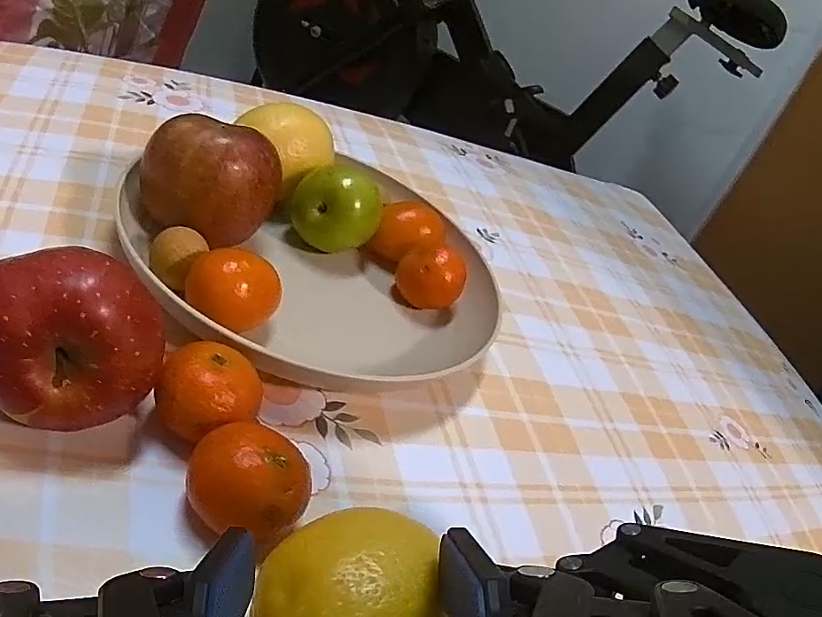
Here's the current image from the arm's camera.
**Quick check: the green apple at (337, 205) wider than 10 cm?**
Nope

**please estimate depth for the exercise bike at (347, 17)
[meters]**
1.283 m

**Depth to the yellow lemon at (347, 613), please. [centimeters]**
14.0 cm

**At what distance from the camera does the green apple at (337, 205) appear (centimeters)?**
31.5 cm

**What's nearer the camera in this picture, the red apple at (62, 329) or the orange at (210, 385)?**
The red apple

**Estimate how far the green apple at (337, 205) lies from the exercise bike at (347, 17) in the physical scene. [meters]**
1.204 m

